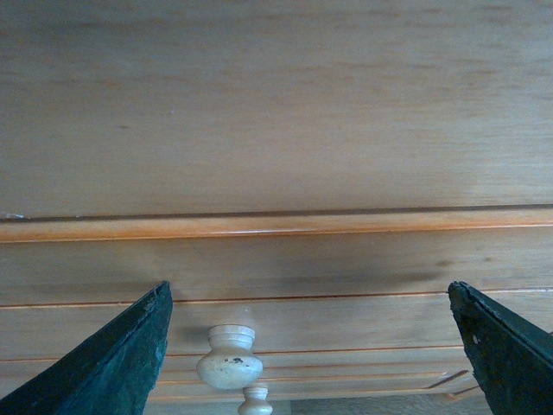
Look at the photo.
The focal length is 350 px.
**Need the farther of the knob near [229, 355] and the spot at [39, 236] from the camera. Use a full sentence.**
Ranking the knob near [229, 355] and the spot at [39, 236] by depth, the farther comes out as the knob near [229, 355].

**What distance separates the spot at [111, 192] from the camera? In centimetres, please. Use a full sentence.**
The range from the camera to the spot at [111, 192] is 7.1 cm.

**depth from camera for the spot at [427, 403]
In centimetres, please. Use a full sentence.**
From the lens, the spot at [427, 403] is about 41.1 cm away.

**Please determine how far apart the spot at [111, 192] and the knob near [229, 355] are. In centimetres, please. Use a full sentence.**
In the real scene, the spot at [111, 192] and the knob near [229, 355] are separated by 7.7 cm, point to point.

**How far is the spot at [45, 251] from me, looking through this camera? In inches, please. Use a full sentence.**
The spot at [45, 251] appears at a camera distance of 3.3 in.

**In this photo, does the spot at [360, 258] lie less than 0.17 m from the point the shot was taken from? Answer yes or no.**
Yes

